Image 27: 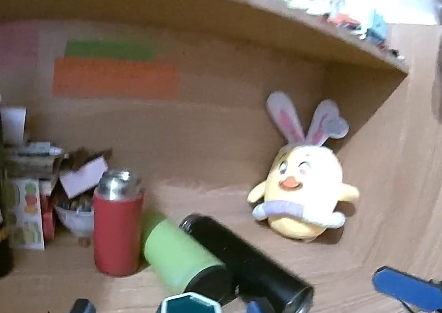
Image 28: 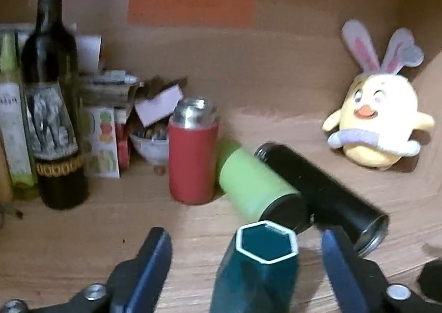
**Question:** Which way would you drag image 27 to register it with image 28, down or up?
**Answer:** Up

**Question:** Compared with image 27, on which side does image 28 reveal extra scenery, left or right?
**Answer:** Left

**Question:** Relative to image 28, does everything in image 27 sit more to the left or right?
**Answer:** Left

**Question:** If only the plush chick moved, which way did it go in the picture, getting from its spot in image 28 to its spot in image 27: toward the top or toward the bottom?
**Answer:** Toward the bottom

